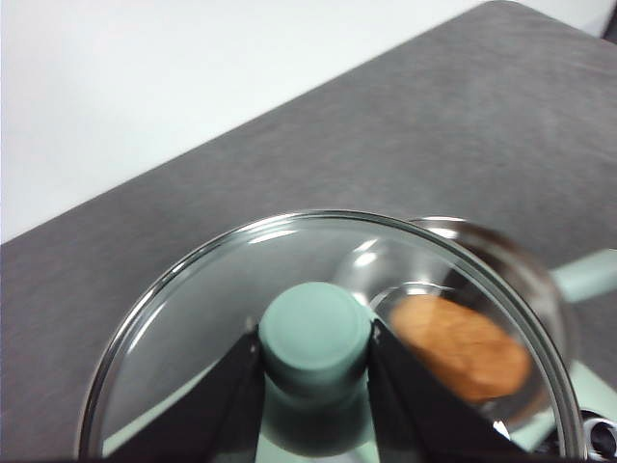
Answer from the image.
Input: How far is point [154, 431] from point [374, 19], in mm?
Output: 694
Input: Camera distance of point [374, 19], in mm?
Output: 661
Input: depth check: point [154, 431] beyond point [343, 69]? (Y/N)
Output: N
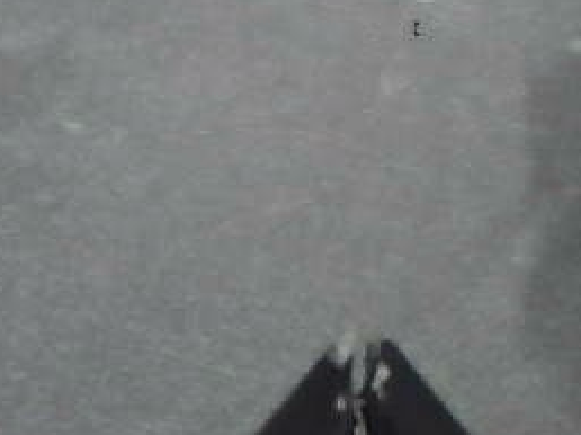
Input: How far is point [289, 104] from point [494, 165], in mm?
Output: 84
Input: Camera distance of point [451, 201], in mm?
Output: 356
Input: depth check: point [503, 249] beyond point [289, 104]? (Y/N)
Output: N
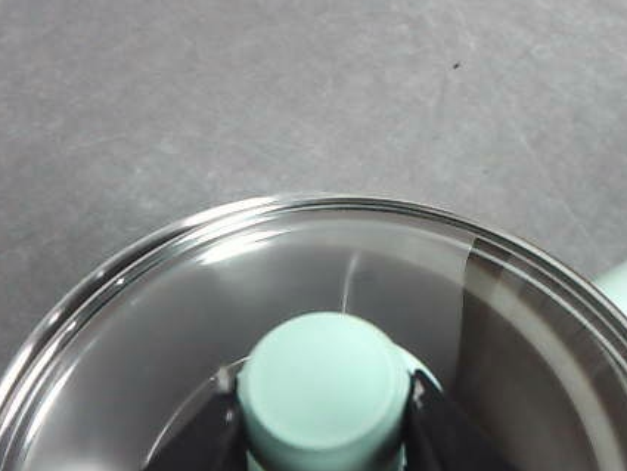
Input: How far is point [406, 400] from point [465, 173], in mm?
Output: 290
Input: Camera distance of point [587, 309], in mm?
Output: 166
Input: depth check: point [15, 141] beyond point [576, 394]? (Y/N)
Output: Y
